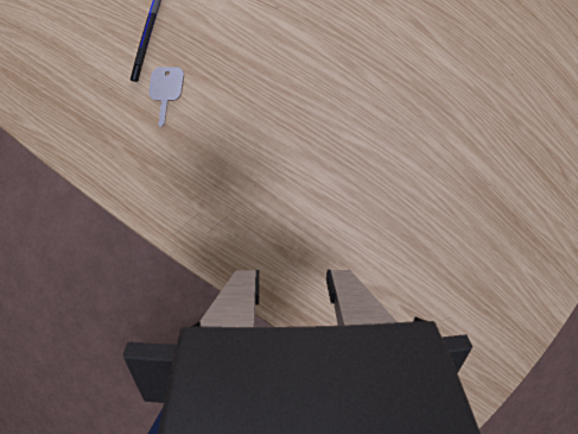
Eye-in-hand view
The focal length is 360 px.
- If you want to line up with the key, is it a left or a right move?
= left
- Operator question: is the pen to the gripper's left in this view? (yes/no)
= Yes.
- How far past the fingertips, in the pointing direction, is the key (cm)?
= 16.2
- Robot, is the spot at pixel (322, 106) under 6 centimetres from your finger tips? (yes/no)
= No.
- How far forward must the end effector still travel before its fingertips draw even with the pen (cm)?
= 18.4
